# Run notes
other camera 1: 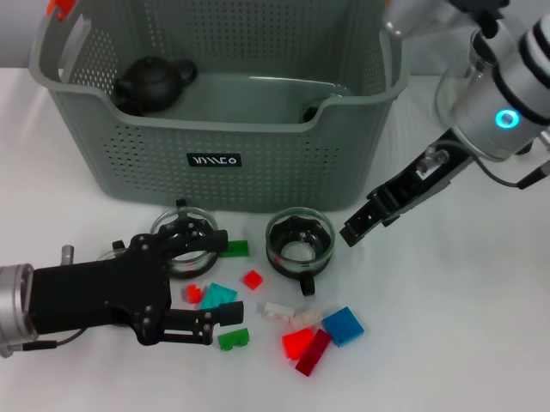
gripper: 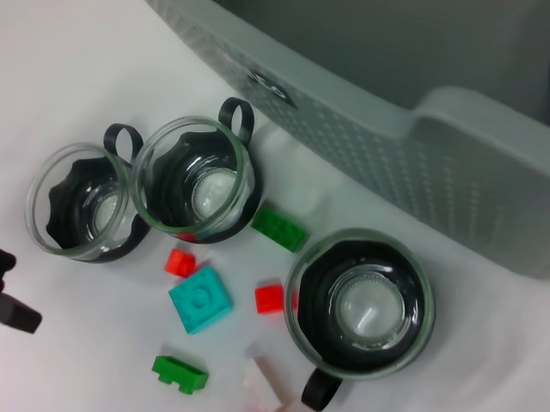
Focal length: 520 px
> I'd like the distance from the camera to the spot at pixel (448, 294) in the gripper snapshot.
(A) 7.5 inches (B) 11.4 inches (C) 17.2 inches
B
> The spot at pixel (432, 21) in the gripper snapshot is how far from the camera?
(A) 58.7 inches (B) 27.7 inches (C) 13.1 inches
C
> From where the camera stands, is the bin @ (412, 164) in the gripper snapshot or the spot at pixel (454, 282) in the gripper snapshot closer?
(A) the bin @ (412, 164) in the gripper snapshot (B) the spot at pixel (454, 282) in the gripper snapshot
A
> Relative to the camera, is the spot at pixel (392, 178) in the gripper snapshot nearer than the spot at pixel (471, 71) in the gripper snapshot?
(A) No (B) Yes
B
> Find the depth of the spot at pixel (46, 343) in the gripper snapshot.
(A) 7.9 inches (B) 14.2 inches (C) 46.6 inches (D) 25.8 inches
B
